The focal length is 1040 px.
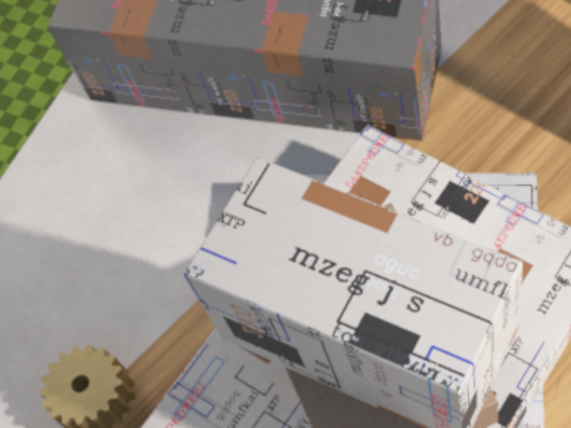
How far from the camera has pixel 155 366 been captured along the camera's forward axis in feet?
1.836

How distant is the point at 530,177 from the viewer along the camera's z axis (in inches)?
21.47

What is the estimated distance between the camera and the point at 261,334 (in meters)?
0.431

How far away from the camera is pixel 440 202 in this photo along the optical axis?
0.520 metres

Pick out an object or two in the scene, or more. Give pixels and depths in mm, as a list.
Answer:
- box [253, 34]: 564 mm

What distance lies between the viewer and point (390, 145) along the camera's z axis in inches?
21.31

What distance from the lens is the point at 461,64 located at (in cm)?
61.9

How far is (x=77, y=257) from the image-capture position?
23.64 inches
